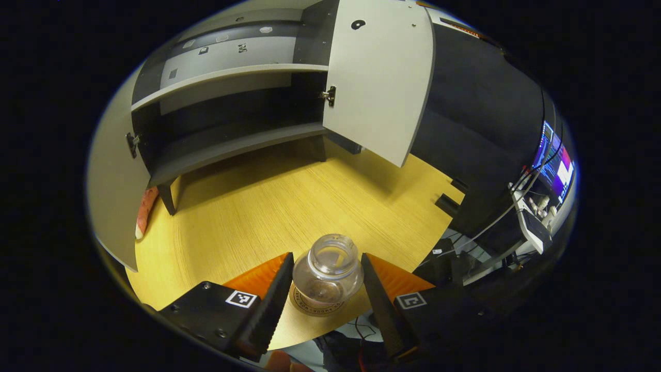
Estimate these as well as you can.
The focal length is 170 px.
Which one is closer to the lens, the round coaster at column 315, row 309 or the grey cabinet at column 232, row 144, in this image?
the round coaster
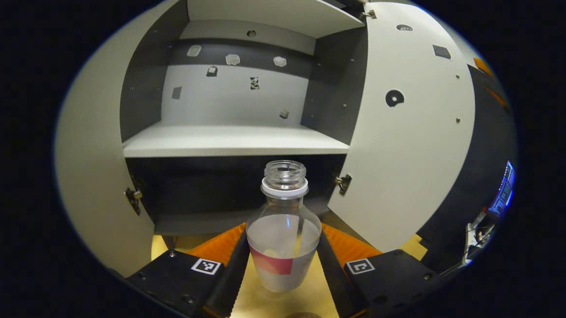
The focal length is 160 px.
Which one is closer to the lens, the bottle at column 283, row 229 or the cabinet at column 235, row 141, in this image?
the bottle
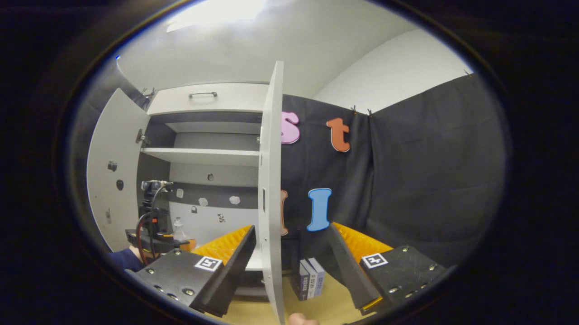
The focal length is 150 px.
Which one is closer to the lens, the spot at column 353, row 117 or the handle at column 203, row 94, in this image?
the handle at column 203, row 94
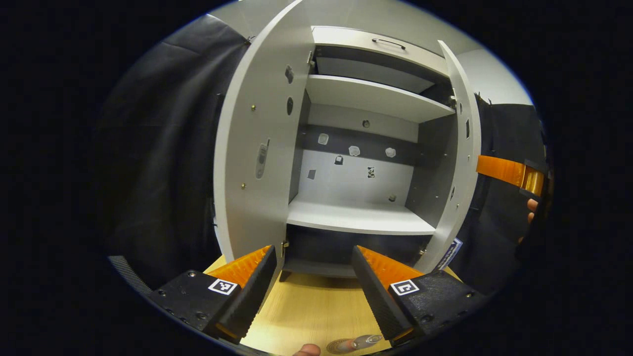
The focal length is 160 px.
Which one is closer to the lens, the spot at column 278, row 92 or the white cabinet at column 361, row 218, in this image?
the spot at column 278, row 92
